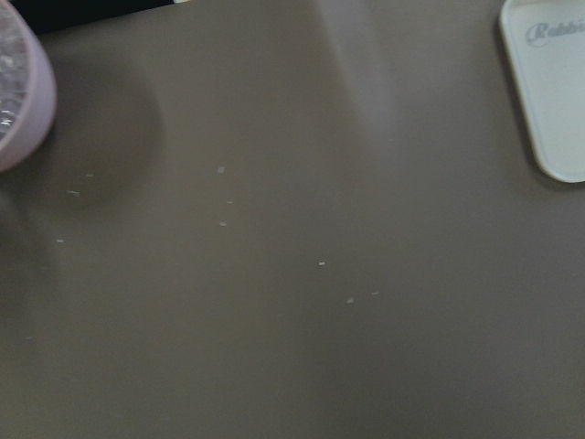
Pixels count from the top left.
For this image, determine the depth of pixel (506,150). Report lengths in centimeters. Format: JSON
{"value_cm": 45.1}
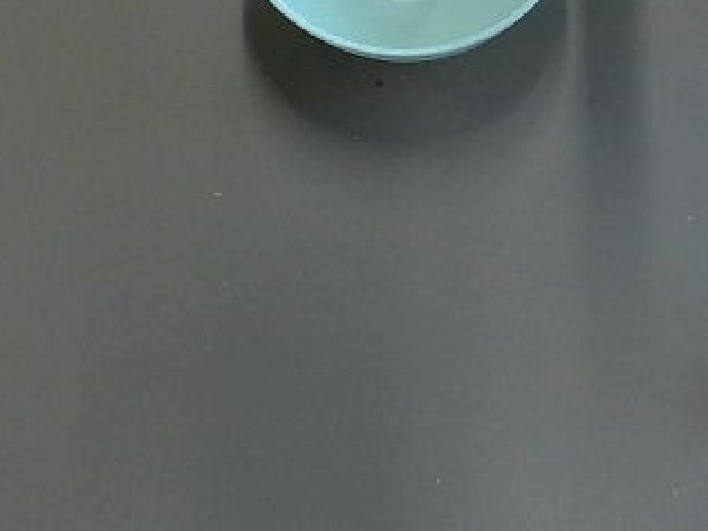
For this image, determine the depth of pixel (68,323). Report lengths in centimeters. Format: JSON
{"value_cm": 43.4}
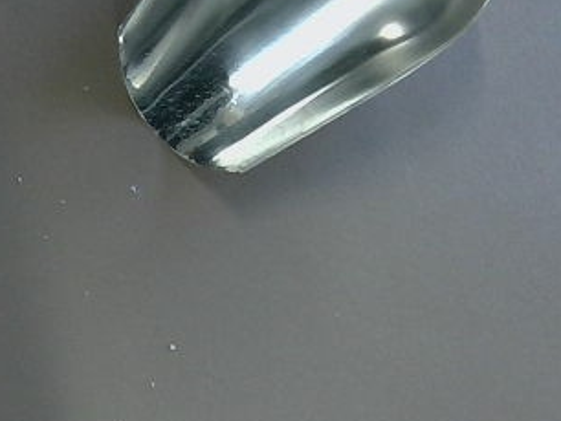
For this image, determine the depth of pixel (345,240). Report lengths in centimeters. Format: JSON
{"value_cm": 33.4}
